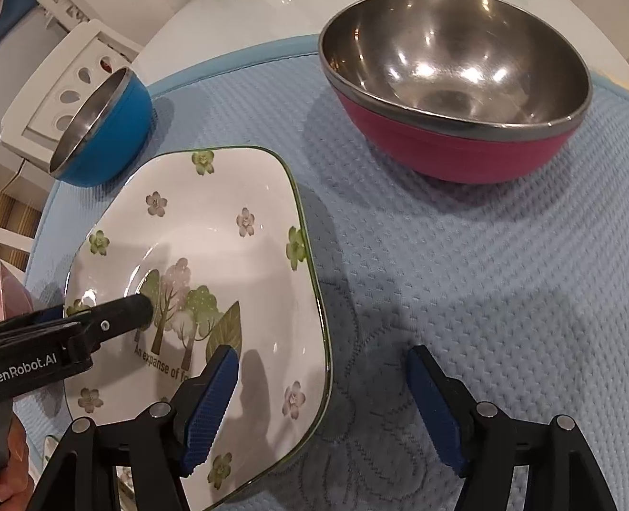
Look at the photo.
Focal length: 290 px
(1) Depth estimate for the spot at pixel column 195, row 45, please.
Solution: ~28.0 cm
(2) Quick one: depth of the spot at pixel column 241, row 362?
Solution: ~12.4 cm
(3) Which is at a greater distance from the camera, the spot at pixel column 108, row 430 or the spot at pixel column 88, row 109?
Solution: the spot at pixel column 88, row 109
(4) Estimate the camera's range to the spot at pixel column 300, row 33.
Solution: ~21.2 cm
(5) Give me the range from the camera to the spot at pixel column 448, row 509.
Solution: ~7.6 cm
(6) Let me know whether the spot at pixel column 345, row 260 is farther from the camera than 20 cm. (Y/N)
Solution: N
